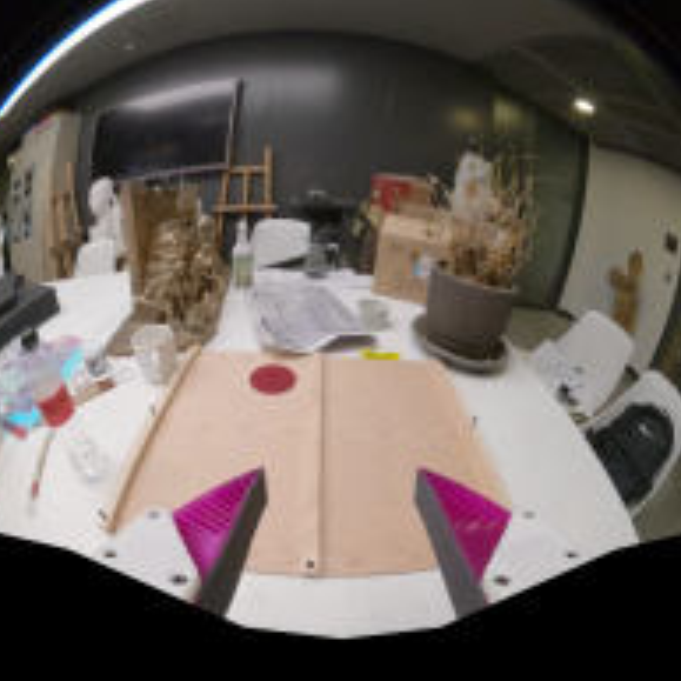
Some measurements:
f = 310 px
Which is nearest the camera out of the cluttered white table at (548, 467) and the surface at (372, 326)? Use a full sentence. Between the surface at (372, 326) and the cluttered white table at (548, 467), the nearer to the camera turns out to be the cluttered white table at (548, 467).
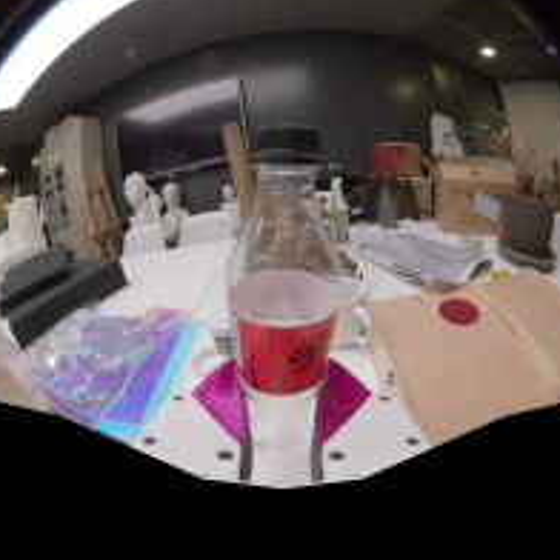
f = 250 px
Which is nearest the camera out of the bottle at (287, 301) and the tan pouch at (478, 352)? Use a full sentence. Between the tan pouch at (478, 352) and the bottle at (287, 301), the nearer to the camera turns out to be the bottle.
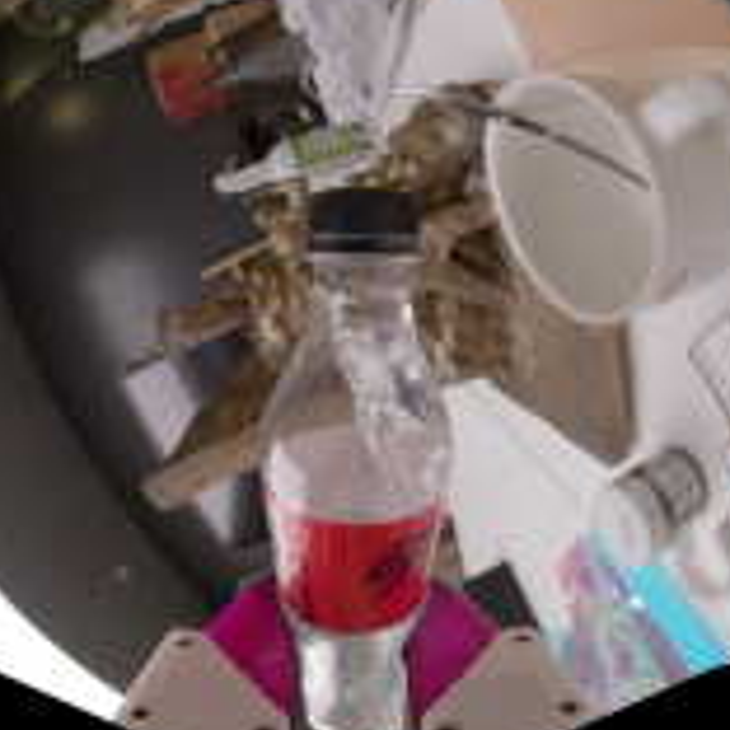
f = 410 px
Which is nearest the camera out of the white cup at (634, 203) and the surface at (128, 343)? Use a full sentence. Between the surface at (128, 343) and the white cup at (634, 203), the nearer to the camera turns out to be the white cup at (634, 203).
